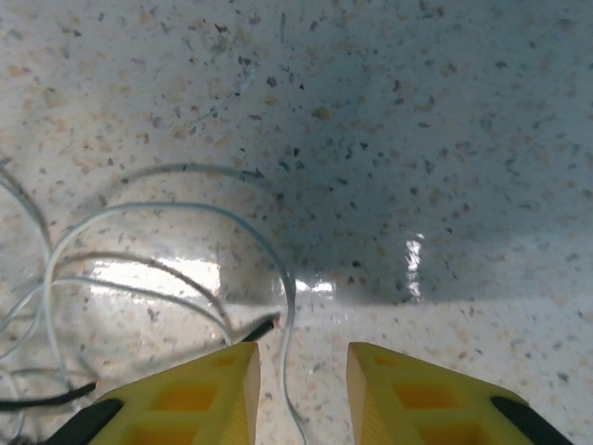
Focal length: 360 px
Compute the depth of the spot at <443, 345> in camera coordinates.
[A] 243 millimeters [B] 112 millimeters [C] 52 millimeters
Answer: [B]
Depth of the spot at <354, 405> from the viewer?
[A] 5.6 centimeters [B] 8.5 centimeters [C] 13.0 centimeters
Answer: [B]
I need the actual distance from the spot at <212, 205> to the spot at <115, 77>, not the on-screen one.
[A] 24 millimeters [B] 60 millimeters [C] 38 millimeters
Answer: [C]
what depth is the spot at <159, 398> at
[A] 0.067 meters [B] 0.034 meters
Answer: [A]
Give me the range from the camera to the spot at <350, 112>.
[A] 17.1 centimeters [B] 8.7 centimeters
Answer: [B]
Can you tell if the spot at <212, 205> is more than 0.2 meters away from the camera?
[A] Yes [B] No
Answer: [B]
